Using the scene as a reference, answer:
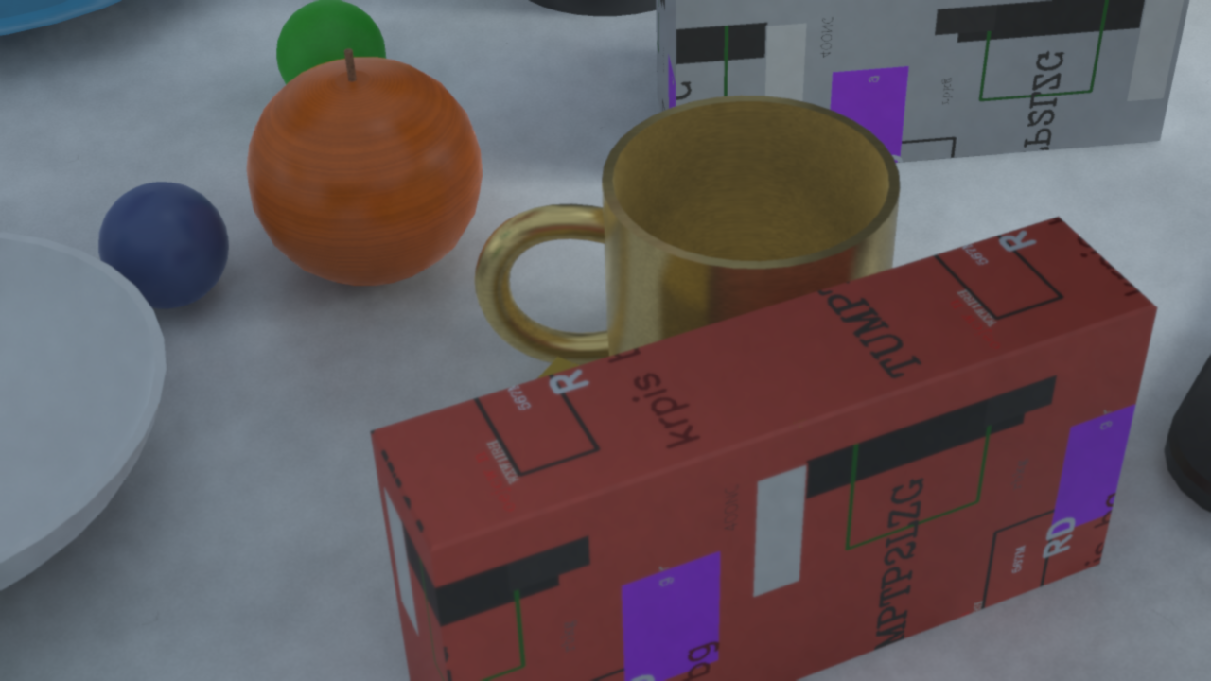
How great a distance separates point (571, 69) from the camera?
66.4 cm

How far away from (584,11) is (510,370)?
0.210 m

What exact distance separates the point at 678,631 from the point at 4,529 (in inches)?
7.78

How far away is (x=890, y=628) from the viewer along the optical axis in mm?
446

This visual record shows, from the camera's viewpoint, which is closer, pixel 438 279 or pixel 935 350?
pixel 935 350

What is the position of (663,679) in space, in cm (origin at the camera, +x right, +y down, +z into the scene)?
(1.4, 8.0, 41.9)

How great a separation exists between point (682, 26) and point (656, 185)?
8.2 centimetres

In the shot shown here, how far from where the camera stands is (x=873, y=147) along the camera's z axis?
1.585 feet

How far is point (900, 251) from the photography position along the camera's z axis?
574 mm

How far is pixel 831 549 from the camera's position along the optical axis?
415 mm

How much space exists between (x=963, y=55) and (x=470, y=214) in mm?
172

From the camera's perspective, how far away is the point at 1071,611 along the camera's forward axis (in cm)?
45.8

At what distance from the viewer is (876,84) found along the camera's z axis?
0.589m

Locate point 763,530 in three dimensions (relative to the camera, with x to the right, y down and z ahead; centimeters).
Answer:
(3.6, 4.3, 40.1)

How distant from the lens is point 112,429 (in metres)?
0.499

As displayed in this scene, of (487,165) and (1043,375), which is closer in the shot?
(1043,375)
